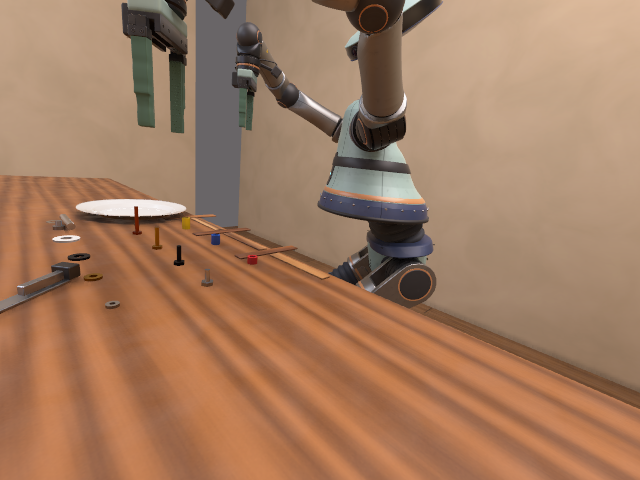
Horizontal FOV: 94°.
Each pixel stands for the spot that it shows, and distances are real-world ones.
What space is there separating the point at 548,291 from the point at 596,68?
1.15 m

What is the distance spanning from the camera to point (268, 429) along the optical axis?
0.24 metres

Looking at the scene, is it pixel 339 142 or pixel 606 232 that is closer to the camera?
pixel 339 142

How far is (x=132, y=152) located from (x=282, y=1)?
79.27 inches

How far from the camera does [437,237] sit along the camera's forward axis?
82.31 inches

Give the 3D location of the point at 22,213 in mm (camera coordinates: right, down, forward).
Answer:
(-774, -69, 780)

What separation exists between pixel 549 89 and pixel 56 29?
10.937ft

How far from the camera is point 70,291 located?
41.9 centimetres

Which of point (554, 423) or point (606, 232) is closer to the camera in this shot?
point (554, 423)

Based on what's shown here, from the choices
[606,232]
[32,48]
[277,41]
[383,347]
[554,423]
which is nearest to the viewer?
[554,423]

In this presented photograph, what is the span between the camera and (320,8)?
8.407 ft

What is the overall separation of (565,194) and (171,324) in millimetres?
1956

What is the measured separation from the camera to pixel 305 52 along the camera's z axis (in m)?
2.73

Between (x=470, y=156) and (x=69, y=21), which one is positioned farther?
(x=69, y=21)

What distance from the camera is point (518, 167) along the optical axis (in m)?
1.72

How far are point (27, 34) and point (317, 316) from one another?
10.238 feet

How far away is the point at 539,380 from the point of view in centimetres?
33.9

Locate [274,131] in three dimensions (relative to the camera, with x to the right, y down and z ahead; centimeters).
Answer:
(-47.8, -114.1, 315.4)

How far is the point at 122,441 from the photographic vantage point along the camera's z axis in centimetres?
21.9

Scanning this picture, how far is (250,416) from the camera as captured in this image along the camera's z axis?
0.25 meters

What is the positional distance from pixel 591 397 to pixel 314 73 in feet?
9.56

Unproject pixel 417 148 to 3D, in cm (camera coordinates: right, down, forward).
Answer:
(68.8, -64.6, 211.7)

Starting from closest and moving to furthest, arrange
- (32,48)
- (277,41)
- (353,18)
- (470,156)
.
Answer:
(353,18) → (470,156) → (32,48) → (277,41)
